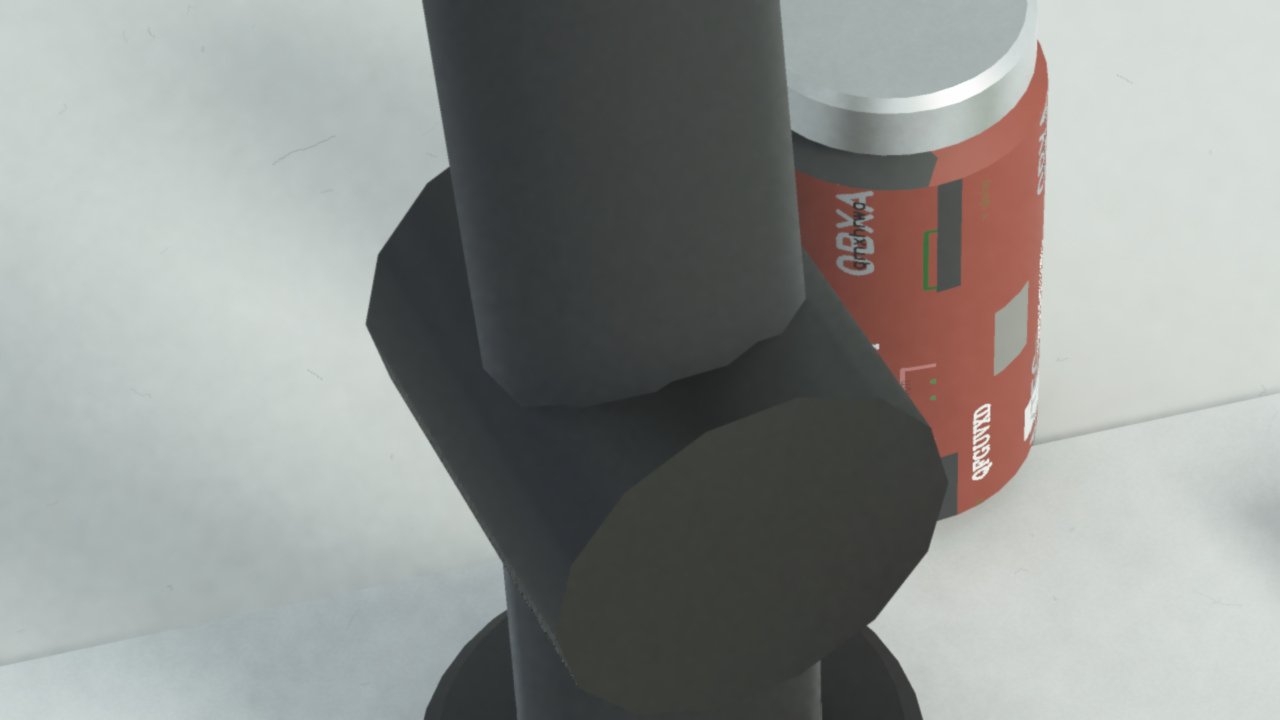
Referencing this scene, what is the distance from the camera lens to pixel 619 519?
77.6 cm

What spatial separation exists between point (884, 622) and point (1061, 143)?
145 mm

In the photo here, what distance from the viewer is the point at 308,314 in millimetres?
1025

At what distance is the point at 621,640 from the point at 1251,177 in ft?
0.96

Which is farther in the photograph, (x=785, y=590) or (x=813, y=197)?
(x=813, y=197)

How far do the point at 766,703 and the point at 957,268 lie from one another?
0.11 metres

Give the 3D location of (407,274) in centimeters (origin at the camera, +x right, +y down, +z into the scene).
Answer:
(-4.0, -1.5, 82.1)

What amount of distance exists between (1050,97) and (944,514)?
0.14m

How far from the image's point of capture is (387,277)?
0.83 m

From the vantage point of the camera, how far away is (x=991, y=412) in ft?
3.12

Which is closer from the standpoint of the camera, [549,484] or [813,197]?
[549,484]

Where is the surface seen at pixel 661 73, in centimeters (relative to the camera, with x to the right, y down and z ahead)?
(0.3, -4.4, 72.6)

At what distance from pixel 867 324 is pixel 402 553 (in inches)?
4.68

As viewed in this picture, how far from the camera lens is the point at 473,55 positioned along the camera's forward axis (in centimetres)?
73.0

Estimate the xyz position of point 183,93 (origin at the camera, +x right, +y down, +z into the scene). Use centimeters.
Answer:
(-10.4, -6.1, 107.3)

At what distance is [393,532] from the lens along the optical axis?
98.2cm

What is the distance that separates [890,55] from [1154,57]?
0.630 ft

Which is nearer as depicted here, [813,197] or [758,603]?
[758,603]

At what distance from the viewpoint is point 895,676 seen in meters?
0.91

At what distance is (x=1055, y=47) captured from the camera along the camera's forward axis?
1.07m

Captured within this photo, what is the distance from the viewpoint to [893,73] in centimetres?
88.7
